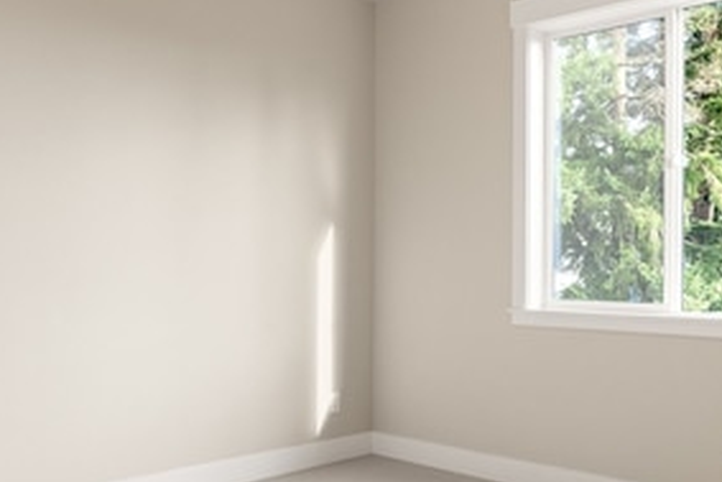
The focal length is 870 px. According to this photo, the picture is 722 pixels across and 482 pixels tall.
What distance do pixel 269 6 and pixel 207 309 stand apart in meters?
1.63

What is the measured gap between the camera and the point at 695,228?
3.82 metres

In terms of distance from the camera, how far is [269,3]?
477 cm

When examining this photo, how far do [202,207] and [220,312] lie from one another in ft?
1.74

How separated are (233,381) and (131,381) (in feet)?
1.78

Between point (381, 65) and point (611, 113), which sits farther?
point (381, 65)

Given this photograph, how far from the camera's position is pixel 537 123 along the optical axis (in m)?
4.46

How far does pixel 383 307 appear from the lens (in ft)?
17.0

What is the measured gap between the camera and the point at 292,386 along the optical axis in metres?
4.83

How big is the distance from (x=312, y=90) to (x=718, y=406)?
2.74m

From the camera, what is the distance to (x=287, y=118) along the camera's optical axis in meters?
4.84

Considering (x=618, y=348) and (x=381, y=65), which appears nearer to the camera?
(x=618, y=348)

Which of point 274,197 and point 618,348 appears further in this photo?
point 274,197

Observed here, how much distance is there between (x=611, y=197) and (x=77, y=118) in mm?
2478

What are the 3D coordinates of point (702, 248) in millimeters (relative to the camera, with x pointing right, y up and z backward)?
(1548, -34, -3783)

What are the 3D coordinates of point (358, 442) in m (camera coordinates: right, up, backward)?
(0.00, -1.17, -5.13)

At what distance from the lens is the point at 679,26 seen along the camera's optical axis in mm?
3888

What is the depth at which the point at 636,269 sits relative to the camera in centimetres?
406

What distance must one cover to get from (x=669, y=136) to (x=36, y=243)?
282 centimetres

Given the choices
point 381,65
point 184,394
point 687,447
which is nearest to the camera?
point 687,447

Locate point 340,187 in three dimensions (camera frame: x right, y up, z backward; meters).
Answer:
(-0.10, 0.31, -5.10)

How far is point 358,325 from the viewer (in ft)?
17.0

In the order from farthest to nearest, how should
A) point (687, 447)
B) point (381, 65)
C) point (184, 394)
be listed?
point (381, 65) > point (184, 394) > point (687, 447)
